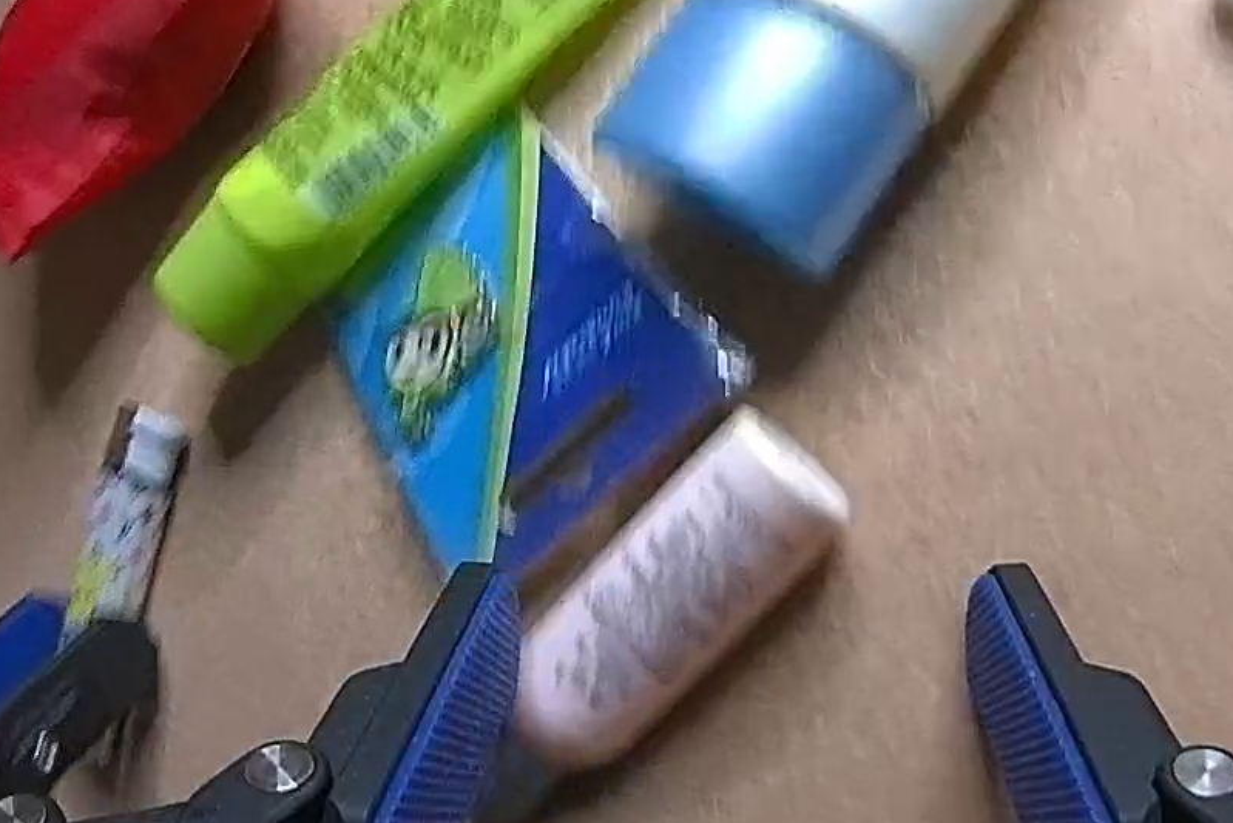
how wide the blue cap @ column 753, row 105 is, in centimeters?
Roughly 3.9 cm.

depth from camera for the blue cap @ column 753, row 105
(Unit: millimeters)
That's 124 mm.

